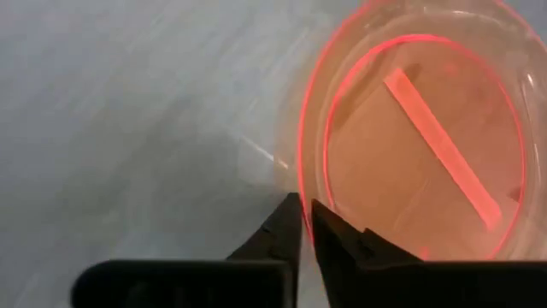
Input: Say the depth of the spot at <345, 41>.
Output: I'd say 12.5 centimetres.
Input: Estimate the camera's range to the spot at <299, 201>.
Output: It's 9.8 centimetres away.
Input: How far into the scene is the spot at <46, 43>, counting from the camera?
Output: Depth: 9.3 centimetres.
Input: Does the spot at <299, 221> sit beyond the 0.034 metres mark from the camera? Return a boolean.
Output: True
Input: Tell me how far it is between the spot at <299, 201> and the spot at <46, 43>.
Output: approx 10.2 centimetres
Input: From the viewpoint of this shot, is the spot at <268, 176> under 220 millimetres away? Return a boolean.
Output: True
